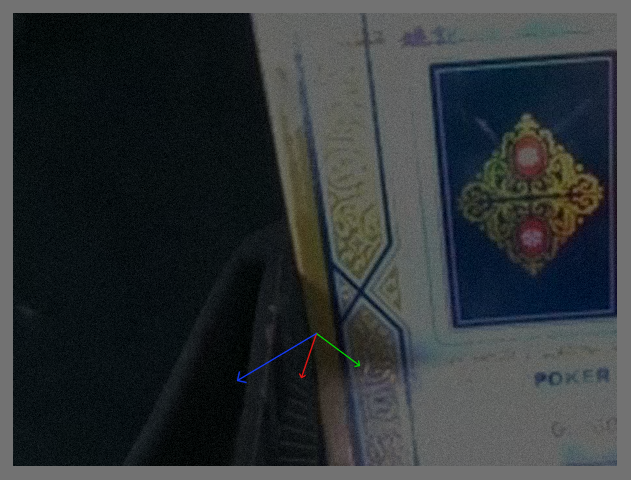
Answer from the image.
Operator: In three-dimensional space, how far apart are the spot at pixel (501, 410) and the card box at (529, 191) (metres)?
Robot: 0.029 metres
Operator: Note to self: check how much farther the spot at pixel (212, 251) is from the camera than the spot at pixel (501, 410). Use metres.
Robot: 0.097 metres
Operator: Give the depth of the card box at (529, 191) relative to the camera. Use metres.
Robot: 0.090 metres
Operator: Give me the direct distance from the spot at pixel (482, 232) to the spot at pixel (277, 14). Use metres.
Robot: 0.032 metres
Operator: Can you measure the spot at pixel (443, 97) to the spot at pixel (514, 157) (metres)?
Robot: 0.010 metres
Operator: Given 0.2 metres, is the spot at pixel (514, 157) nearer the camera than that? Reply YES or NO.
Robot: YES
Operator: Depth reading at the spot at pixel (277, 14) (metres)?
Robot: 0.088 metres
